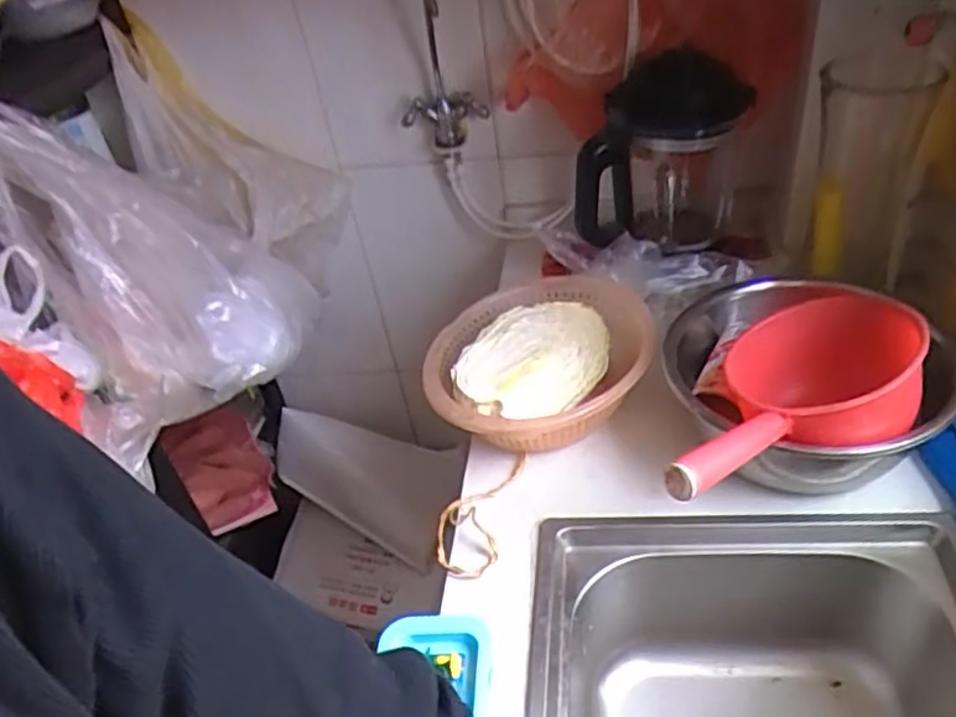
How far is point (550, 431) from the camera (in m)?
0.832
